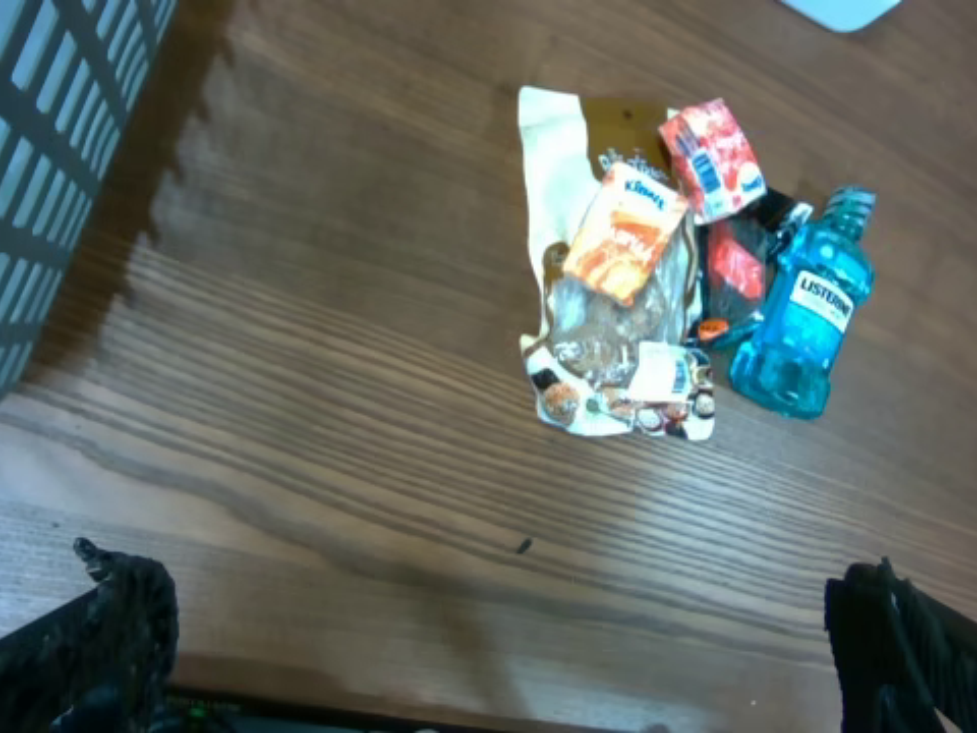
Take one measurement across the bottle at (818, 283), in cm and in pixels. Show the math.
Actual size ~ 17.9 cm
Edge pixels: (769, 409), (856, 187)
Size in the image = sqrt((856 - 769)**2 + (409 - 187)**2) = 238 px
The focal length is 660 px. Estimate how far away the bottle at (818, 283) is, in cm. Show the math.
Distance from the camera = focal length * actual size / size in the image = 660 * 17.9 / 238 = 49.6 cm
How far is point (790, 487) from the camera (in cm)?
51.4
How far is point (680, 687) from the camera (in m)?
0.49
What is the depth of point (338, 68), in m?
0.39
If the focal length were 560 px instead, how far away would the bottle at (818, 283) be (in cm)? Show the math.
Distance from the camera = focal length * actual size / size in the image = 560 * 17.9 / 238 = 42.1 cm
